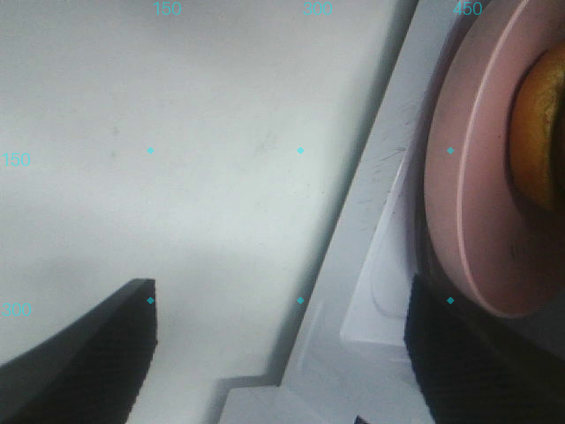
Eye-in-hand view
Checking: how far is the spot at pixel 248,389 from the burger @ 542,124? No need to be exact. 223 mm
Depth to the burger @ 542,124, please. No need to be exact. 260 mm
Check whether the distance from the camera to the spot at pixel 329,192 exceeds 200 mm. Yes
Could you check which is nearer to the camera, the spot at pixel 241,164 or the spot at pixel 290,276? The spot at pixel 241,164
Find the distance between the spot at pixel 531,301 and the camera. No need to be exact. 281 mm
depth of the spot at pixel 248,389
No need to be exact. 234 mm
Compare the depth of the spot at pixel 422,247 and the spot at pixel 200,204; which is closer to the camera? The spot at pixel 200,204
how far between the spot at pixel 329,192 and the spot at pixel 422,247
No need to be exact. 67 mm
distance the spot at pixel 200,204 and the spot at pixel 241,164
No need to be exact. 30 mm
